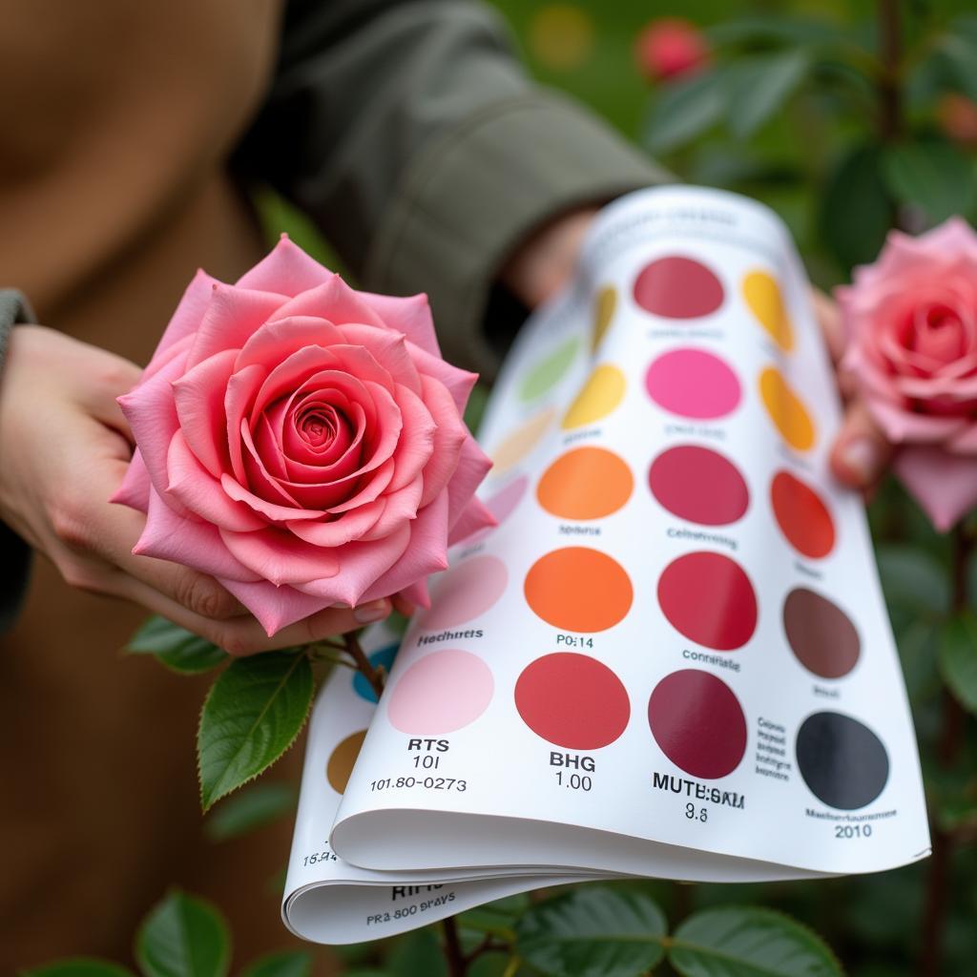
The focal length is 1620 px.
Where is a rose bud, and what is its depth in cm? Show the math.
Pixel: (301, 443)
Edges: (175, 317), (442, 569)
Size in the image = √((442 - 175)² + (569 - 317)²) = 367 px
Real size ≈ 10.5 cm
Depth = focal length · real size / size in the image = 1620 · 10.5 / 367 = 46.3 cm
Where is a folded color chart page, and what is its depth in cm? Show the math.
Pixel: (636, 610)
Edges: (495, 897), (788, 240)
Size in the image = √((788 - 495)² + (897 - 240)²) = 719 px
Real size ≈ 23.2 cm
Depth = focal length · real size / size in the image = 1620 · 23.2 / 719 = 52.3 cm
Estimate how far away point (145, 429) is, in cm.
45.6
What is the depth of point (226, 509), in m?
0.450
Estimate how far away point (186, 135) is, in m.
0.686
